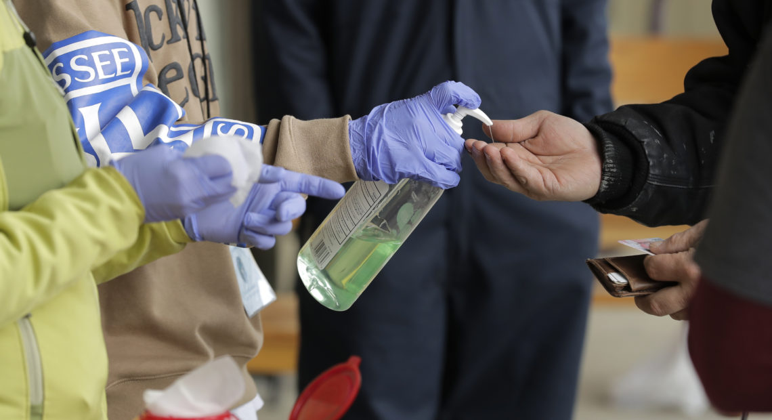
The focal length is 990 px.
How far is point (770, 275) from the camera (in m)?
0.69
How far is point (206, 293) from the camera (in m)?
1.11
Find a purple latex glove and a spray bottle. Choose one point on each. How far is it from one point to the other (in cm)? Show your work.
Purple latex glove: pixel (262, 209), depth ≈ 96.9 cm
Spray bottle: pixel (367, 232), depth ≈ 107.5 cm
Offset across the image ≈ 10.4 cm
Depth offset = 107.5 - 96.9 = 10.6 cm
Distance = sqrt(offset across the image^2 + depth offset^2) = sqrt(10.4^2 + 10.6^2) = 14.8 cm
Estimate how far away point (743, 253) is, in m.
0.70
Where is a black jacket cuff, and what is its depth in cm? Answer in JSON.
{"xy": [611, 167], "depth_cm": 111.5}
